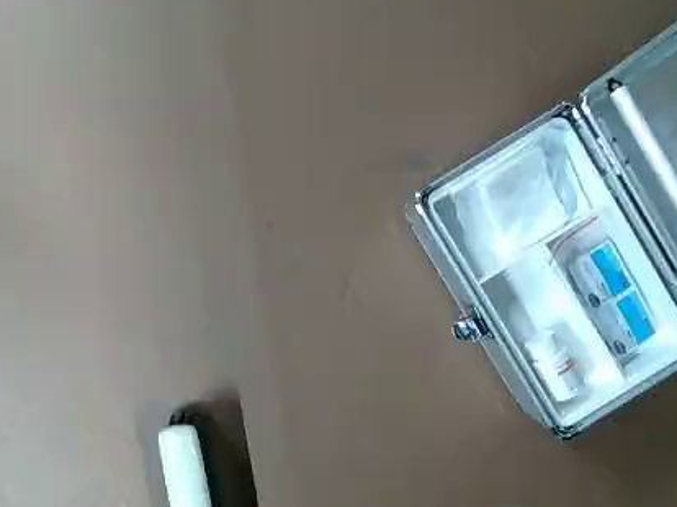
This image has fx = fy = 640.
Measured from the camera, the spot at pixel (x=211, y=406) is 0.649 m away.
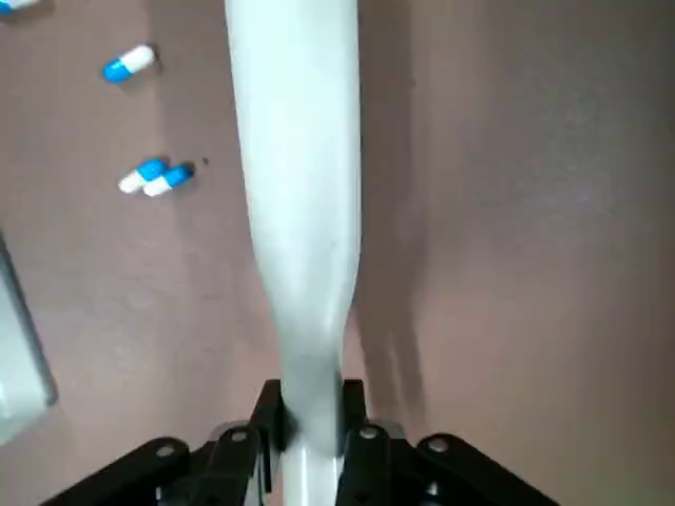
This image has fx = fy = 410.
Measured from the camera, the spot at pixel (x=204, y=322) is 0.202 m away.
